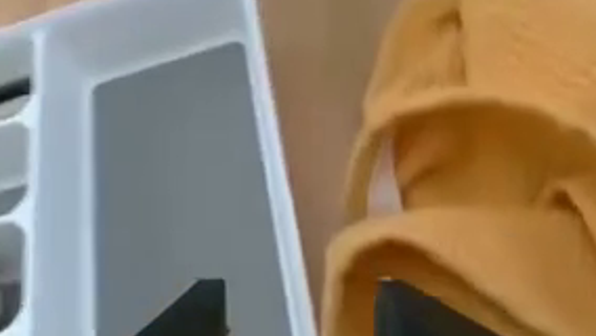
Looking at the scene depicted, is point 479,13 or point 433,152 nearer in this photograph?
point 433,152

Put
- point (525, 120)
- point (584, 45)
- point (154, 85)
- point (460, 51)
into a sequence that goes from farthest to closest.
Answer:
1. point (154, 85)
2. point (460, 51)
3. point (584, 45)
4. point (525, 120)

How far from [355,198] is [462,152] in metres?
0.044

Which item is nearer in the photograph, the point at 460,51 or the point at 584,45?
the point at 584,45

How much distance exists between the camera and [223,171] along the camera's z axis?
1.174 feet

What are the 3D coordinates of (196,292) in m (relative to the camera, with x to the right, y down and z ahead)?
(-0.015, 0.018, 0.098)

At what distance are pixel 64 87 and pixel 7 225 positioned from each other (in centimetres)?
10.4

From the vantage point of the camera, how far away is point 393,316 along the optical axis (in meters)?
0.096

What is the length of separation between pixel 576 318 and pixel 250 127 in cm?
19.3

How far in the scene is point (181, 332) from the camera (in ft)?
0.272

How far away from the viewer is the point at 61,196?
1.143 ft

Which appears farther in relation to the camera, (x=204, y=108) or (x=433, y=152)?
(x=204, y=108)

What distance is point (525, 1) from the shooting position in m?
0.308

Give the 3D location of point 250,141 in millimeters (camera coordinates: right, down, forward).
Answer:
(-26, -14, 364)

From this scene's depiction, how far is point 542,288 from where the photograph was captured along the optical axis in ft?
0.767

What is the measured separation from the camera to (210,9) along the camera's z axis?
38.4cm

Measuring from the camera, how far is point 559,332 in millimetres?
228

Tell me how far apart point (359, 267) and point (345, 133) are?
13.7 centimetres

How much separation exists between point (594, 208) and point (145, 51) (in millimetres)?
259

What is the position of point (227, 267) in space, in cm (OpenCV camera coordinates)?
(-3.5, 4.8, 32.7)

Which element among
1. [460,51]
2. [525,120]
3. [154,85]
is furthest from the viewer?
[154,85]

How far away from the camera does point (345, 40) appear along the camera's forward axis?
391 mm

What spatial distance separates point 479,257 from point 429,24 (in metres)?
0.167
